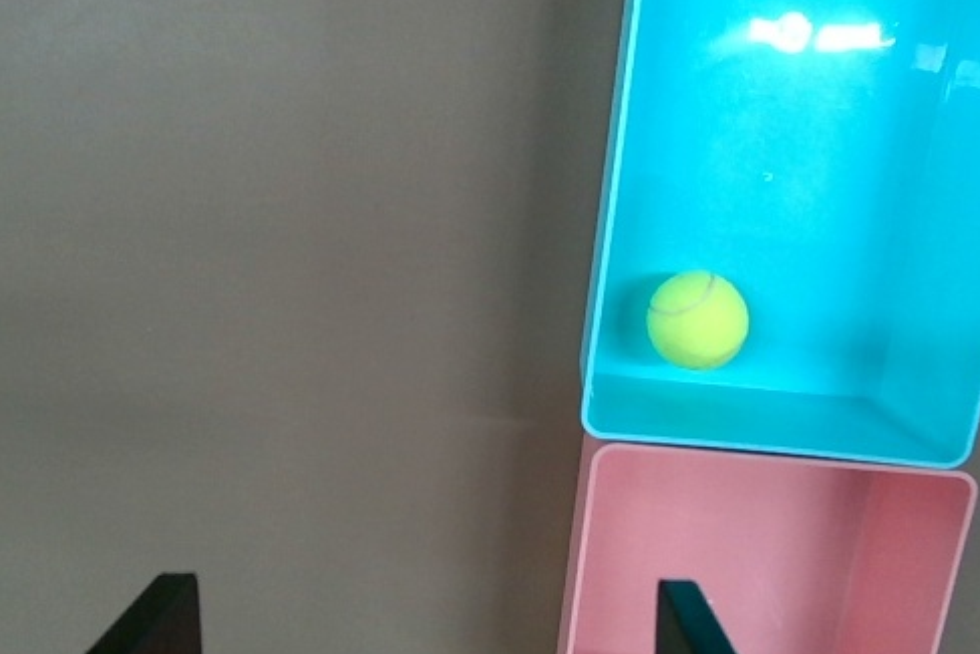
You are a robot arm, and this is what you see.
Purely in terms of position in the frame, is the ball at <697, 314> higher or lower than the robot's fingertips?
In the frame, the ball at <697, 314> appears higher than the robot's fingertips.
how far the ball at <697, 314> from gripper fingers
About 36.9 centimetres straight-line.
